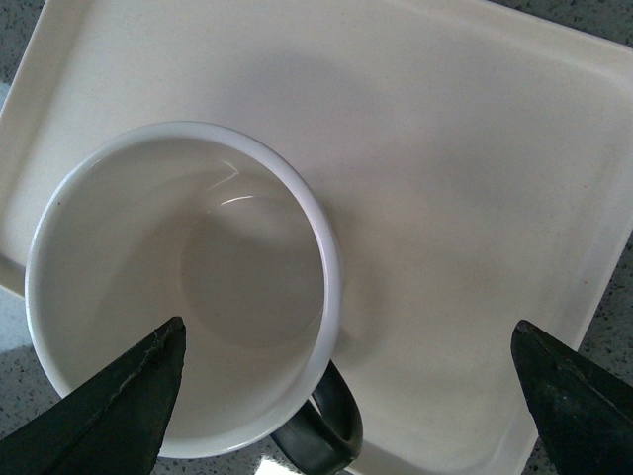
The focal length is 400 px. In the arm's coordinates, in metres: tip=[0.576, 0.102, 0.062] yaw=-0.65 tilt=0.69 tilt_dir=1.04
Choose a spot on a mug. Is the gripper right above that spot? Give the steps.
Mug: at (242, 213)
Going straight down, the gripper lands at: (347, 329)
Gap right in the picture ≈ -0.054 m
Gap up in the picture ≈ 0.051 m
Picture right, in the arm's axes = (cos(yaw), sin(yaw)) = (cos(-0.65), sin(-0.65)) = (0.796, -0.605)
Picture up, in the arm's axes = (-sin(yaw), cos(yaw)) = (0.605, 0.796)
Move = gap right * picture right + gap up * picture up = -0.054 * (0.796, -0.605) + 0.051 * (0.605, 0.796) = (-0.012, 0.073) m
Target = tip + move = (0.576, 0.102) + (-0.012, 0.073) = (0.564, 0.175) m
Distance to move = sqrt((-0.012)^2 + 0.073^2) = 0.074 m
Lined up (within 0.02 m)? 0.074 >= 0.02, so no
